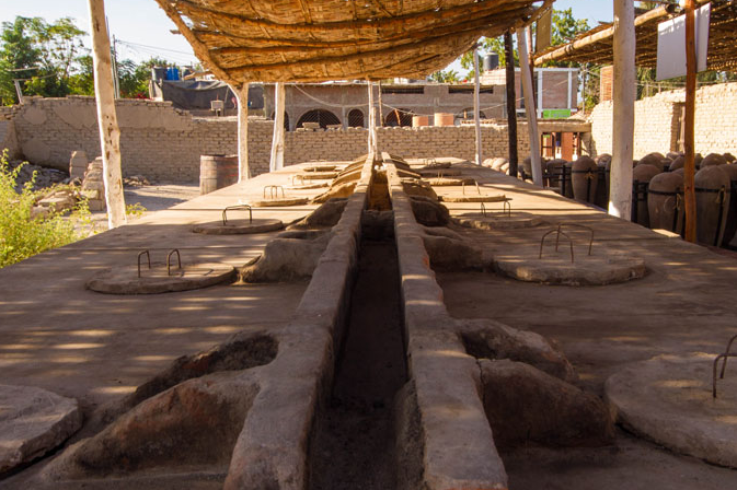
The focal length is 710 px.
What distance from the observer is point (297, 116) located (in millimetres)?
35091

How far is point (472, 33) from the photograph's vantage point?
424 inches

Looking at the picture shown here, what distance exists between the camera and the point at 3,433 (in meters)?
2.23

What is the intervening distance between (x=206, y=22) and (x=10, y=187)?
3.43 metres

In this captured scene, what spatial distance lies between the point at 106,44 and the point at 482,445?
662 cm

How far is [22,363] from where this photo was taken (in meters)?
3.08

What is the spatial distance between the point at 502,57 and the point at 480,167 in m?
29.6

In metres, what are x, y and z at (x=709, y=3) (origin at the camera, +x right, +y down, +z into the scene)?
(4.17, -2.95, 8.48)

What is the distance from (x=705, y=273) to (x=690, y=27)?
3227 mm

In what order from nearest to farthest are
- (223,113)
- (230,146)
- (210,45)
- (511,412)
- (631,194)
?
(511,412) < (631,194) < (210,45) < (230,146) < (223,113)

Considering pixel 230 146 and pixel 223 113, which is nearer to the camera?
pixel 230 146

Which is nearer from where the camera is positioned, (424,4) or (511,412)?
(511,412)

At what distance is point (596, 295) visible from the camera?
388 cm

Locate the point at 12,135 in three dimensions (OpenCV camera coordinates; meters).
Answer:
(-10.46, -3.23, 22.44)

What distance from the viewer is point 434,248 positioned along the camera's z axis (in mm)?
4661

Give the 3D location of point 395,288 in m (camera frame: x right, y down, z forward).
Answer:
(0.19, 0.30, 4.82)

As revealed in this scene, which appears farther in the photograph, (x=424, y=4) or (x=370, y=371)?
(x=424, y=4)

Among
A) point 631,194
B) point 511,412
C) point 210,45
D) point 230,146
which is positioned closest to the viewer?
point 511,412

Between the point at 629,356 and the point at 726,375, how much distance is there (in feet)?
1.61

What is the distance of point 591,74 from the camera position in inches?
1742

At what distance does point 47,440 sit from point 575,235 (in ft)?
14.9

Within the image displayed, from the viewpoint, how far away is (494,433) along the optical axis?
2.10 metres

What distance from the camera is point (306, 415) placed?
186cm
